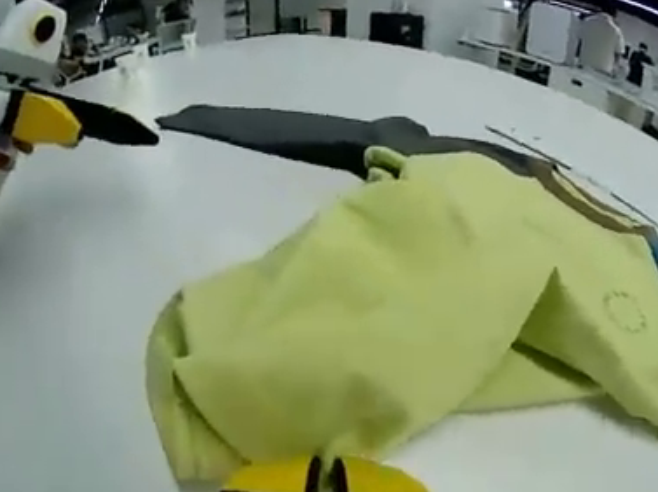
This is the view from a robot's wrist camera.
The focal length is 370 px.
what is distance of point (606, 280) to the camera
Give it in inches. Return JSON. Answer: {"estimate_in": 7.2}
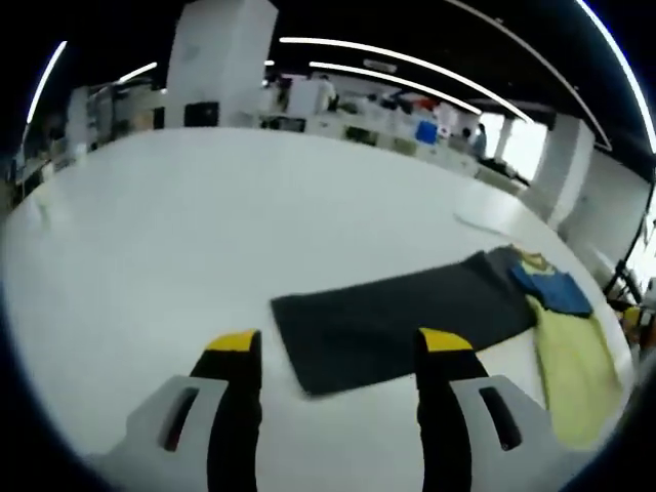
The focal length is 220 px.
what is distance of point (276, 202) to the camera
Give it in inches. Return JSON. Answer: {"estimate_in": 12.3}
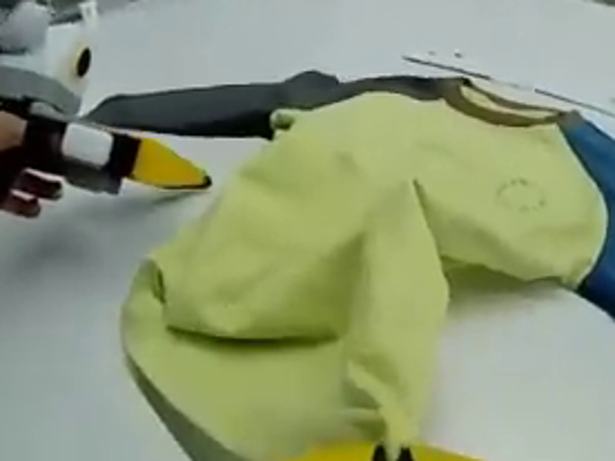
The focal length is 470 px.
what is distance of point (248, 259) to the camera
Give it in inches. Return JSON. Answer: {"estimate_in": 9.0}
